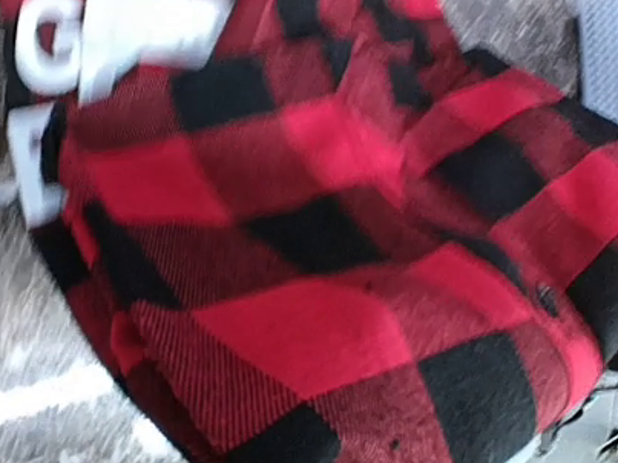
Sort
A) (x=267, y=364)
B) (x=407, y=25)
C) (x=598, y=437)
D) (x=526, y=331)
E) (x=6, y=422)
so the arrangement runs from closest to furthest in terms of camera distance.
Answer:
(x=267, y=364) → (x=526, y=331) → (x=6, y=422) → (x=407, y=25) → (x=598, y=437)

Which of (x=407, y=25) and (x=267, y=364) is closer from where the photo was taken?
(x=267, y=364)

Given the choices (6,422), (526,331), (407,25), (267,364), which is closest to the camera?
(267,364)

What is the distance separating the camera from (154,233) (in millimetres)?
145

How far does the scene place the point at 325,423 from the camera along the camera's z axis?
10.4 centimetres

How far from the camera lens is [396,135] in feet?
0.776

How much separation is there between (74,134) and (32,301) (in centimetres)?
6.5

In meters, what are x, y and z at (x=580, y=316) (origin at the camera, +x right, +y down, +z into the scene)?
(0.099, 0.030, 0.172)

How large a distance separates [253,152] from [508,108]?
0.140m

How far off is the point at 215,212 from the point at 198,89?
0.059m

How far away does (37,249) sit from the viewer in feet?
0.545

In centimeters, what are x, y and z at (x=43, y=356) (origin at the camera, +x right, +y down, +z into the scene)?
(-10.2, 4.8, 18.1)

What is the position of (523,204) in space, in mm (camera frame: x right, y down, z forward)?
(89, -11, 206)

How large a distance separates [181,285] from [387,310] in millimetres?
53

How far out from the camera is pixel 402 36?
0.280 metres

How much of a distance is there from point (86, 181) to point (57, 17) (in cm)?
6.5

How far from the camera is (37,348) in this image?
179mm

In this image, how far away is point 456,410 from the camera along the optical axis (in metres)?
0.122

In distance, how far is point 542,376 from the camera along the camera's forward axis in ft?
0.461

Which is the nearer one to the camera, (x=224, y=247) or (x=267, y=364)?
(x=267, y=364)

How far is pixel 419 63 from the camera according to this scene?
27.9 centimetres

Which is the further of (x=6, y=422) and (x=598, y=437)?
(x=598, y=437)

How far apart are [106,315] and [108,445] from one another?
3.57 inches
